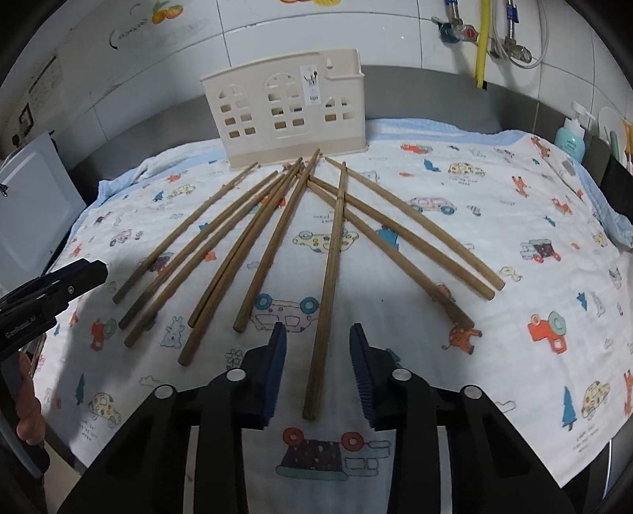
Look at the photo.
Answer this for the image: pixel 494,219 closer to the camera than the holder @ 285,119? yes
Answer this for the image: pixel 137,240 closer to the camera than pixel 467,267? no
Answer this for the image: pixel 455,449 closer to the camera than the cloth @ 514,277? yes
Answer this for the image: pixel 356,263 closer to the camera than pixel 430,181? yes
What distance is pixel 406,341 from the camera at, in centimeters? Roughly 13.2 cm.
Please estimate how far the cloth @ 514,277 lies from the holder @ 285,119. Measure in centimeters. It comes to 28.8 cm.
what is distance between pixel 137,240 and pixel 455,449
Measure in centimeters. About 33.4 cm.
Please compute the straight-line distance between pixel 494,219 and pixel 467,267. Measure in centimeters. The distance is about 8.2 cm.
